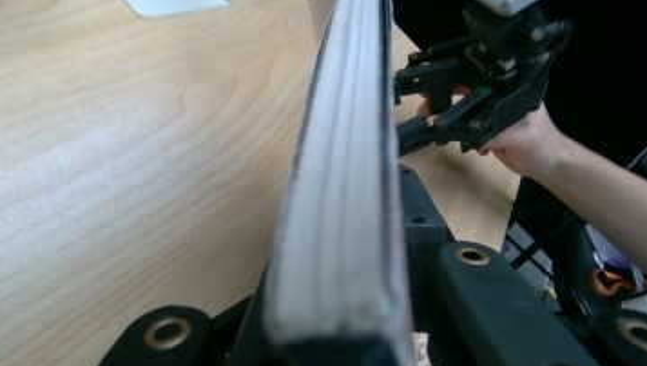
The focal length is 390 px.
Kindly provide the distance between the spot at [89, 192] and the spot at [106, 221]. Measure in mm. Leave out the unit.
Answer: 17
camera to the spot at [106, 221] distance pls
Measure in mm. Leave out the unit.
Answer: 192
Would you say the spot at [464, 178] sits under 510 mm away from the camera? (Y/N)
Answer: Y
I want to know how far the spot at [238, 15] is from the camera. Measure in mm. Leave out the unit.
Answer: 325
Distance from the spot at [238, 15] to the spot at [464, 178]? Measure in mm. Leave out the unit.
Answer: 262
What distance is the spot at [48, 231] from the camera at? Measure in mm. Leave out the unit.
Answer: 177
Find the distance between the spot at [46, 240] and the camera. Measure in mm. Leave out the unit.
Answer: 175
